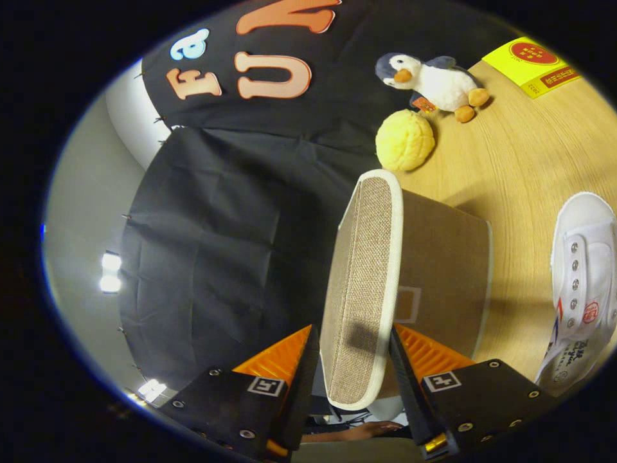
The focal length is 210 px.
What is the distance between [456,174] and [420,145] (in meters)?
0.111

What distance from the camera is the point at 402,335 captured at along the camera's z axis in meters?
0.110

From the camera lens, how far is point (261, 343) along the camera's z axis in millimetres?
874

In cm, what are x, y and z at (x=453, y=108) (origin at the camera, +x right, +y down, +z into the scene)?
(26.0, -28.5, 26.8)

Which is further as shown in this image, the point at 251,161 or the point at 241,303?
the point at 251,161

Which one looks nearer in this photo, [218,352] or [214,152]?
[218,352]

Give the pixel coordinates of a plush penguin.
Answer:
(436, 80)

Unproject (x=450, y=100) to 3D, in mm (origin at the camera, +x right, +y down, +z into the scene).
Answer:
(245, -293, 253)

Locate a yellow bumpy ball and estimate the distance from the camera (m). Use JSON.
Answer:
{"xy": [405, 139], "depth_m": 0.370}

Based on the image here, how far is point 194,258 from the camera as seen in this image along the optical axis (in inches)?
35.93

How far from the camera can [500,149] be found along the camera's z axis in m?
0.201

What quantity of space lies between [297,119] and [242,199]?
1.670 feet

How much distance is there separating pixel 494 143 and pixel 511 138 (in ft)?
0.129

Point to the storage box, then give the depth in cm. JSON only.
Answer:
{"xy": [445, 270], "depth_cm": 18.4}

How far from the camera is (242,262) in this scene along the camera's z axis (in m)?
0.937

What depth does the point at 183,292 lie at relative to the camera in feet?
2.870

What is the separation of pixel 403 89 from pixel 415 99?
0.047 metres

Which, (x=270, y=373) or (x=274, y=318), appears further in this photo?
(x=274, y=318)

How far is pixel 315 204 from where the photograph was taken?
40.78 inches

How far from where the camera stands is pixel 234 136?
1.022 metres

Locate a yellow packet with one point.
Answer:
(532,64)
